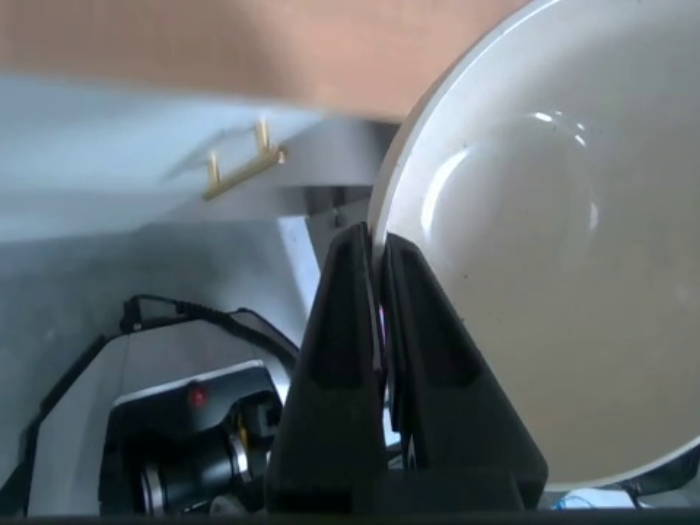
Q1. Give me the depth of the deep bowl located at 604,250.
[a] 2.4 in
[b] 6.7 in
[c] 4.0 in
A1. [b]

Q2. Along the viewing direction, how far away is the spot at pixel 114,158?
[a] 7.5 in
[b] 13.6 in
[c] 44.5 in
[d] 24.6 in
A2. [b]

Q3. What's the distance to the spot at pixel 264,439 from the camera position?
[a] 12.6 in
[b] 20.4 in
[c] 32.9 in
A3. [c]

